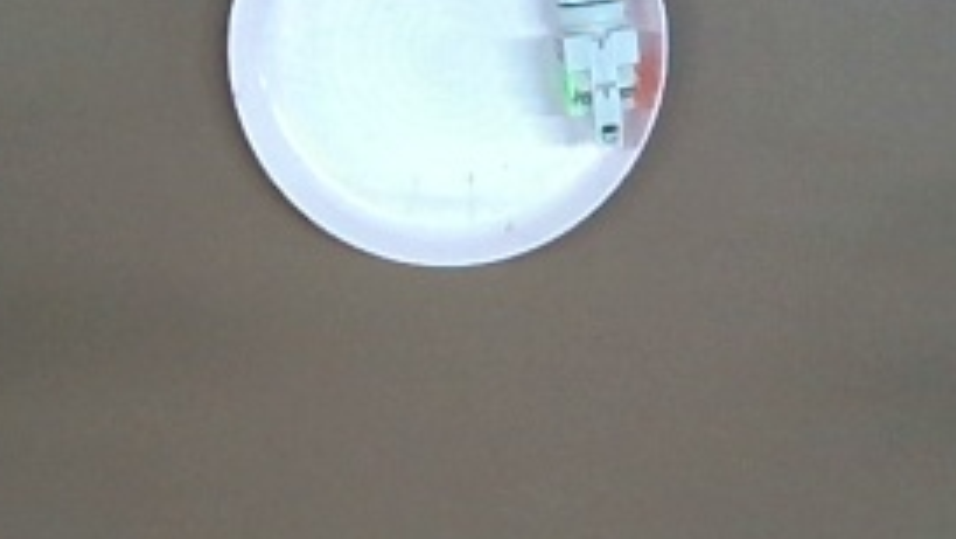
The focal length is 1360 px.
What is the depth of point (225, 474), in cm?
62.0
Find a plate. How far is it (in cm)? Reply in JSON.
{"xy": [390, 43], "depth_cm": 58.3}
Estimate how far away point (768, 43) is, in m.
0.59
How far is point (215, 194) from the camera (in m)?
0.60
